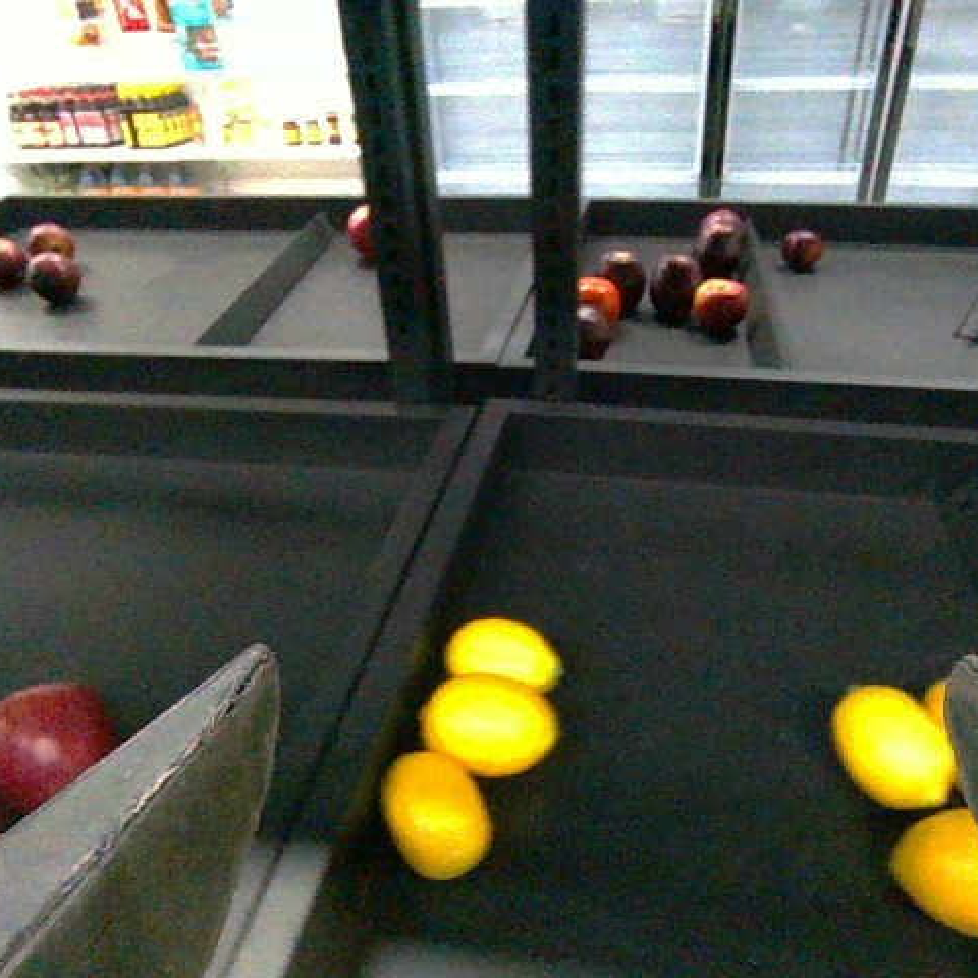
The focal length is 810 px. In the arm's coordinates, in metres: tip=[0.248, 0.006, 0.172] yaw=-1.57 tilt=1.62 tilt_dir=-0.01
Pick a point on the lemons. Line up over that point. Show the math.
Lemons: at (483, 724)
Going straight down, the gripper lands: below the image
Error right in the image: about -0.056 m
Error up in the image: about 0.320 m
Image right, in the arm's axes = (cos(yaw), sin(yaw)) = (cos(-1.57), sin(-1.57)) = (0.001, -1.000)
Image up, in the arm's axes = (-sin(yaw), cos(yaw)) = (1.000, 0.001)
Move = error right * image right + error up * image up = -0.056 * (0.001, -1.000) + 0.320 * (1.000, 0.001) = (0.320, 0.056) m
Goal = tip + move = (0.248, 0.006) + (0.320, 0.056) = (0.568, 0.062) m
Length of the move = sqrt(0.320^2 + 0.056^2) = 0.325 m
Lined up to begin with (within 0.02 m)? 0.325 >= 0.02, so no
